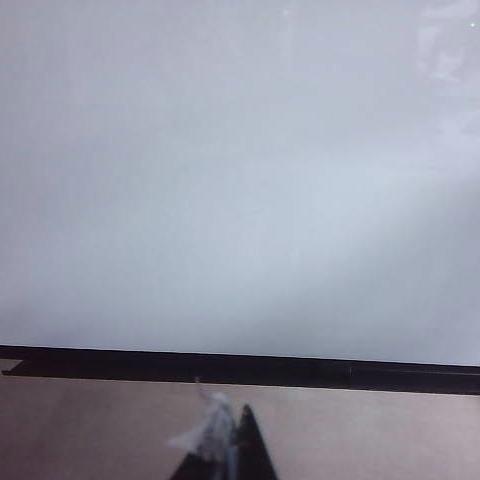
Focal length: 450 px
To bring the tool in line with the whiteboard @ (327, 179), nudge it right.
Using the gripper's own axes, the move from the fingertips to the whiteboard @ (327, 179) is 0.049 m right, 0.061 m down and 0.296 m forward.
